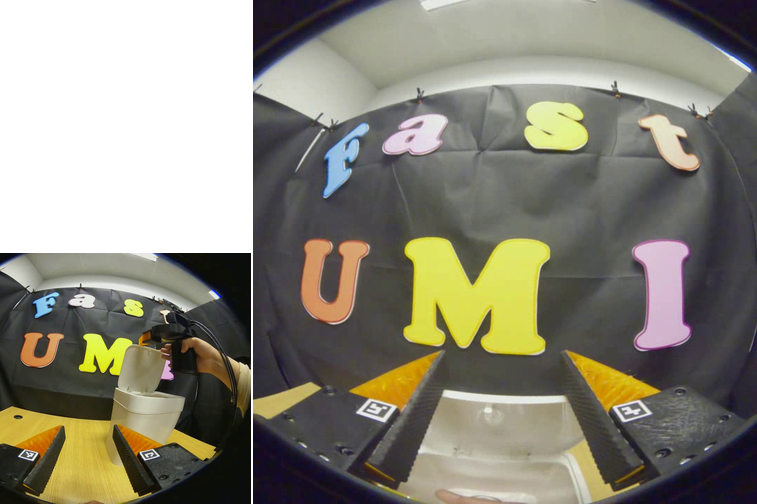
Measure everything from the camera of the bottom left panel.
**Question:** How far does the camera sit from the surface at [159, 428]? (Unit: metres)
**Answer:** about 0.249 metres

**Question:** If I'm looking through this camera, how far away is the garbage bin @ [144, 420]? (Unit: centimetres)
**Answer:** about 22.6 centimetres

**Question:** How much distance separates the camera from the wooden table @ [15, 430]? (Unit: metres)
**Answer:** about 0.217 metres

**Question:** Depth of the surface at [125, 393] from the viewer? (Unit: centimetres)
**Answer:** about 26.1 centimetres

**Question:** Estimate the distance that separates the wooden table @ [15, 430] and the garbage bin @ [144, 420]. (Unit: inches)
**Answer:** about 18.0 inches

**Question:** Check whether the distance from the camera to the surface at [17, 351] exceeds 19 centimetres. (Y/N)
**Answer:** Y

